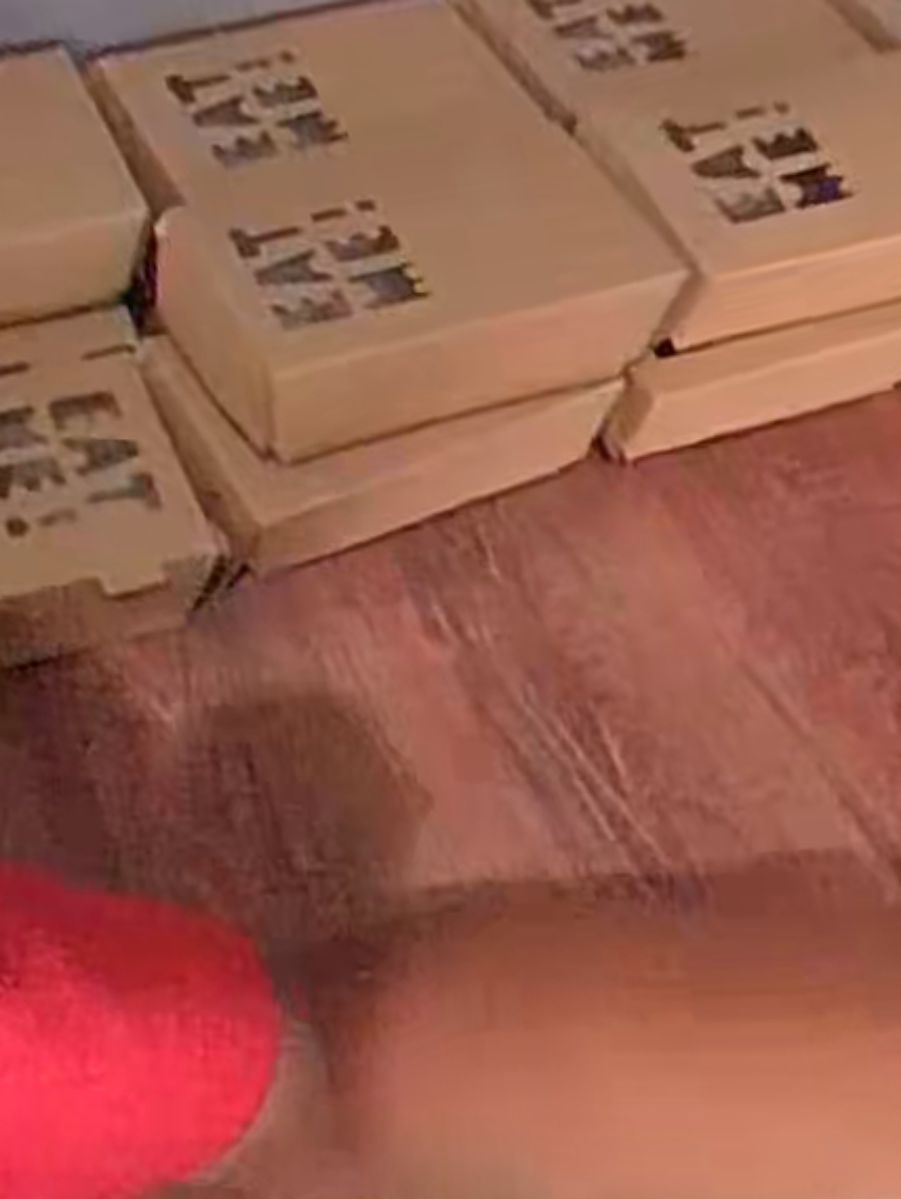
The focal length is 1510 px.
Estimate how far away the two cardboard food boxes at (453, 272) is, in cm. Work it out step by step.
Edge pixels: (172, 345), (646, 219)
Physical size ≈ 17.7 cm
Size in the image = √((646 - 172)² + (345 - 219)²) = 490 px
Depth = focal length · physical size / size in the image = 1510 · 17.7 / 490 = 54.5 cm
